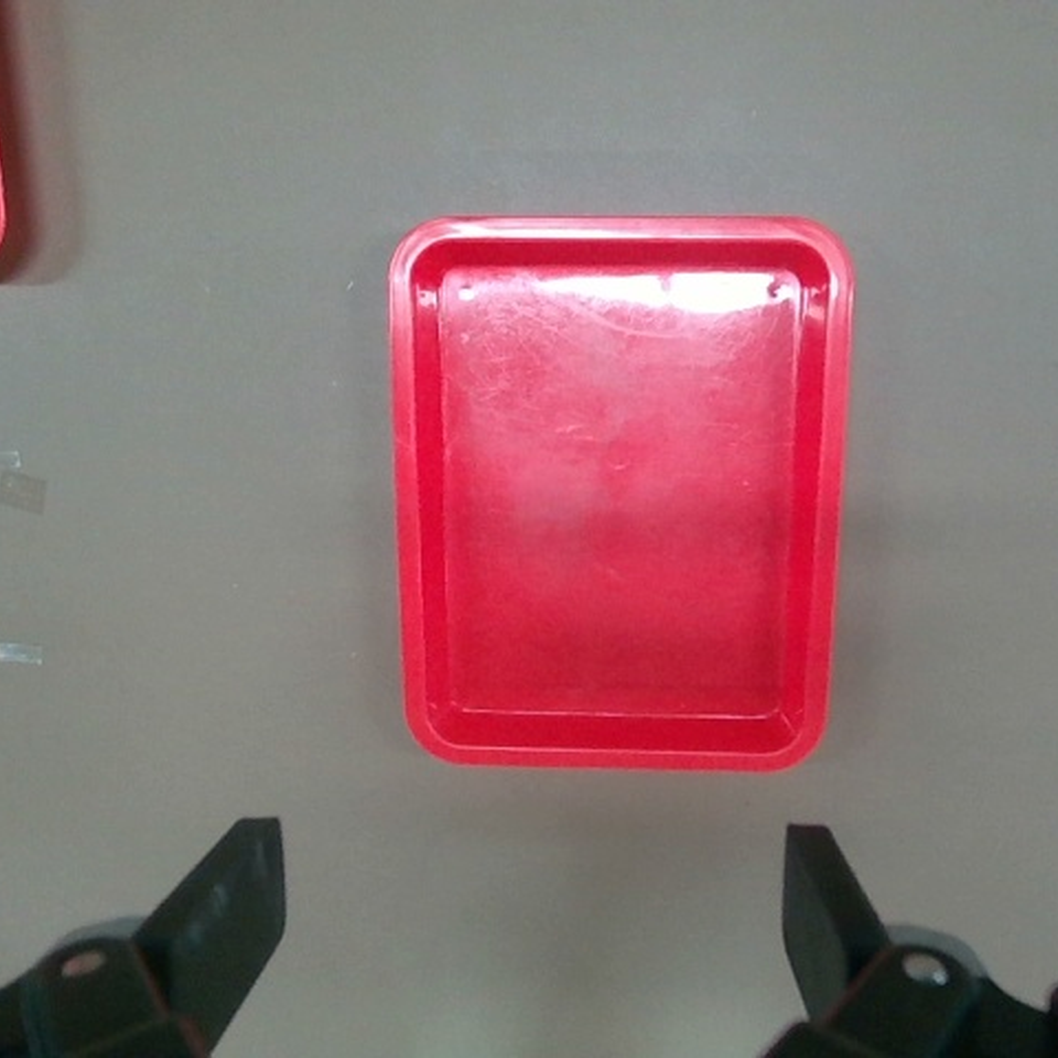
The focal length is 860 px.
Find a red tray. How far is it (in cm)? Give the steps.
Position in the image: (620, 391)
Edge pixels: (621, 219), (621, 765)
Span in the image = 765 - 219 = 546 px
Real span: about 32.9 cm
Distance from the camera = focal length * real span / span in the image = 860 * 32.9 / 546 = 51.8 cm
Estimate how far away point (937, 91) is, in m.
0.483
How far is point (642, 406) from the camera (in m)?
0.525
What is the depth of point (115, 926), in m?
0.613
